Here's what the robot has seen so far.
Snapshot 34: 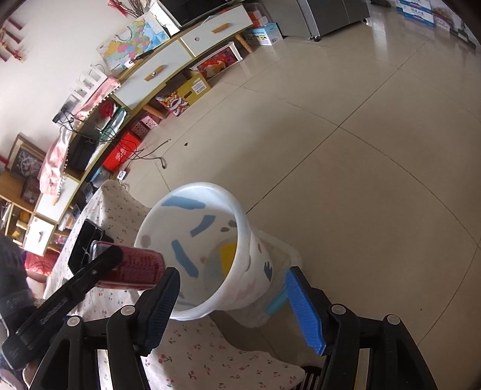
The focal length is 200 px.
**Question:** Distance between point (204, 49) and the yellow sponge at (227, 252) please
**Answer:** 45.8 inches

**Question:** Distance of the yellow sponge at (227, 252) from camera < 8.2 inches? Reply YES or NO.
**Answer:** NO

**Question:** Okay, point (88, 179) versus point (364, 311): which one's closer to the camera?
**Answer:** point (364, 311)

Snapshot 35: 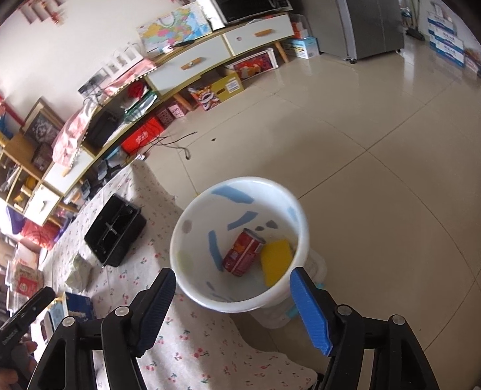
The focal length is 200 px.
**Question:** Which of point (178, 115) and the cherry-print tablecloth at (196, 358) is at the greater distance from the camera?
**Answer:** point (178, 115)

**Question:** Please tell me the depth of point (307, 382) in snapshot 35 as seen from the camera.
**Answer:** 8.2 inches

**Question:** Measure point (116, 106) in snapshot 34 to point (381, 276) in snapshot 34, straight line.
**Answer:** 54.4 inches

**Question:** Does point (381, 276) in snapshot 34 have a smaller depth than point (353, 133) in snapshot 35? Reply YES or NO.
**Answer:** YES

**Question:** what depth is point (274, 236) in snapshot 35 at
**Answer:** 15.9 inches

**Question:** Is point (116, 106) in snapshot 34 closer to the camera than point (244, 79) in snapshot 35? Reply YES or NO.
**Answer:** YES

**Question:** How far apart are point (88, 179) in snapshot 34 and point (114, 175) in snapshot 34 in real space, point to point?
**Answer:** 7.3 inches

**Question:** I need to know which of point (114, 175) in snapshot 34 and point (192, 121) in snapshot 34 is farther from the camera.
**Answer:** point (114, 175) in snapshot 34

